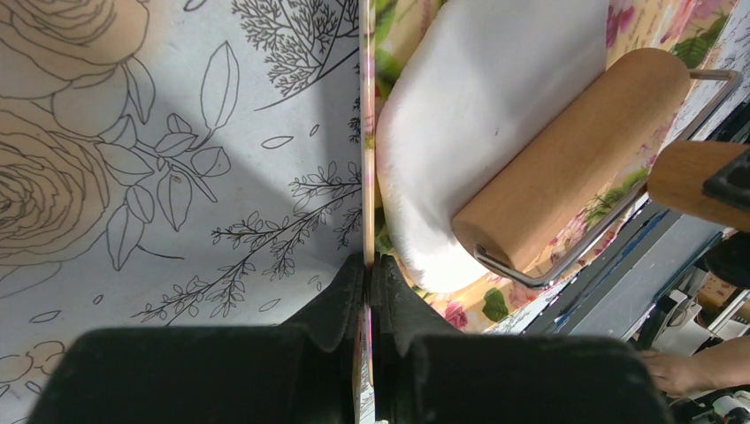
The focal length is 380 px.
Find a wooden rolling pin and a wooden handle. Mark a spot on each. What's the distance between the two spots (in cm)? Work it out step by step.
Wooden rolling pin: at (524, 207), depth ≈ 14.2 cm
Wooden handle: at (665, 185), depth ≈ 14.8 cm
Gap across the image ≈ 5.9 cm
Depth gap = 14.8 - 14.2 = 0.6 cm
Total distance = √(gap across the image² + depth gap²) = √(5.9² + 0.6²) = 5.9 cm
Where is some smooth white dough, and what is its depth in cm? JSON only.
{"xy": [508, 56], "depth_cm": 12.5}
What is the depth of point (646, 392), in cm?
3.0
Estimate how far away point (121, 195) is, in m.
0.089
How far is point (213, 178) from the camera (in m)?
0.100
